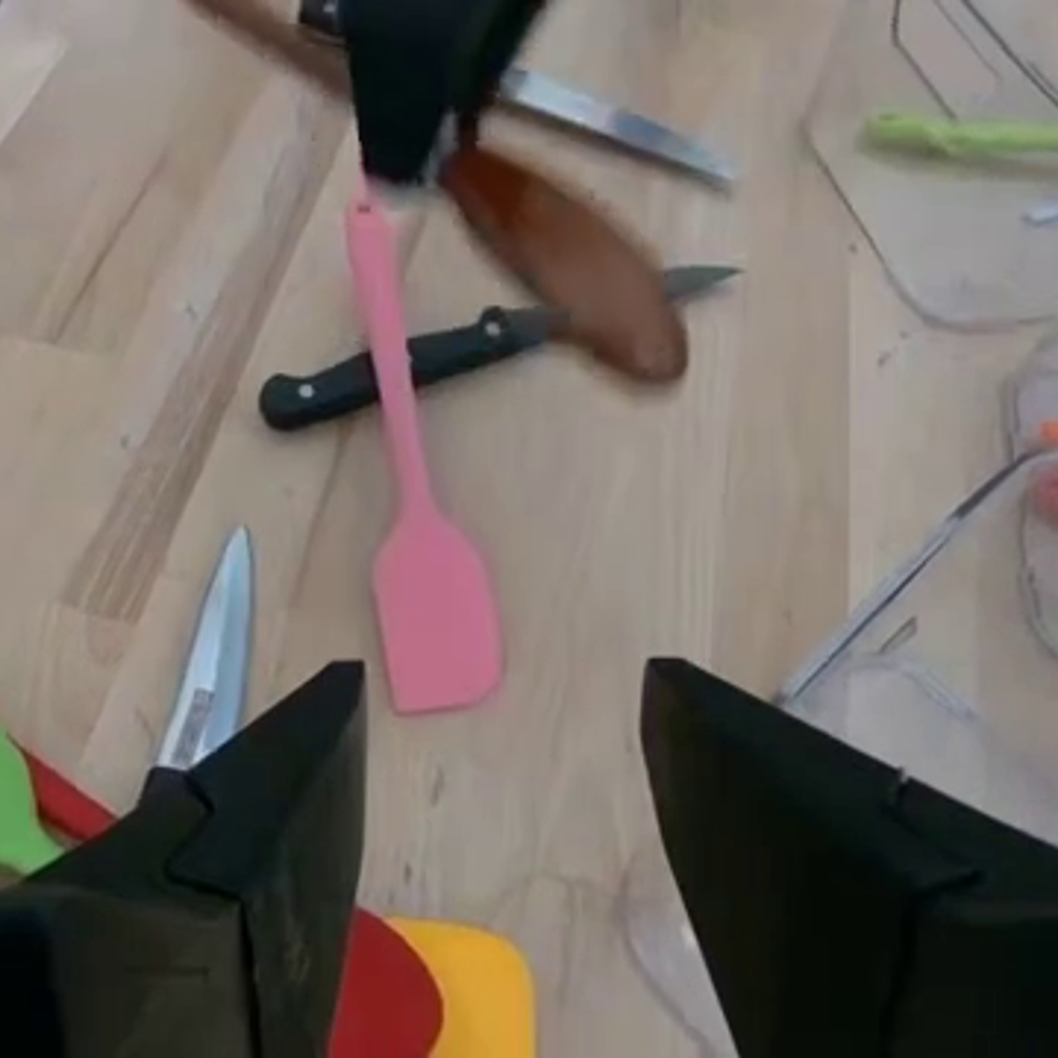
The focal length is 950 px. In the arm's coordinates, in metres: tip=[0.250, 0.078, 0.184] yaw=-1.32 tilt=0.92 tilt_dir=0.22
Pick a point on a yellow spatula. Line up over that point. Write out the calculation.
Yellow spatula: at (451, 1009)
Where the gripper would land: (420, 941)
Error right in the image ≈ 0.010 m
Error up in the image ≈ -0.015 m
Image right, in the arm's axes = (cos(yaw), sin(yaw)) = (cos(-1.32), sin(-1.32)) = (0.248, -0.969)
Image up, in the arm's axes = (-sin(yaw), cos(yaw)) = (0.969, 0.248)
Move = error right * image right + error up * image up = 0.010 * (0.248, -0.969) + (-0.015) * (0.969, 0.248) = (-0.012, -0.013) m
Target = tip + move = (0.250, 0.078) + (-0.012, -0.013) = (0.238, 0.065) m
Distance to move = sqrt((-0.012)^2 + (-0.013)^2) = 0.018 m
Lined up before the move (within 0.02 m)? 0.018 < 0.02, so yes
